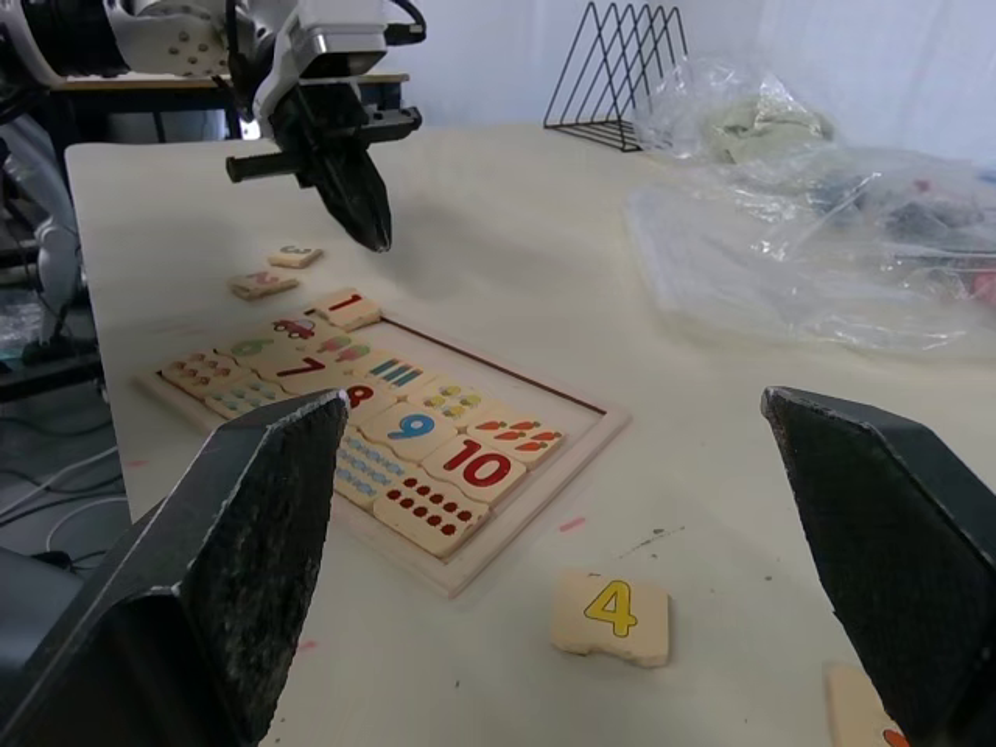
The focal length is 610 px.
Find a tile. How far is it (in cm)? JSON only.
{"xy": [610, 615], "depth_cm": 18.6}
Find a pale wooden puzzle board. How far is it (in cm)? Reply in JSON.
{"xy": [589, 420], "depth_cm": 27.6}
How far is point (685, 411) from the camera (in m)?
0.287
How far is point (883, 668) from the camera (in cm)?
7.3
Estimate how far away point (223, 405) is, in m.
0.270
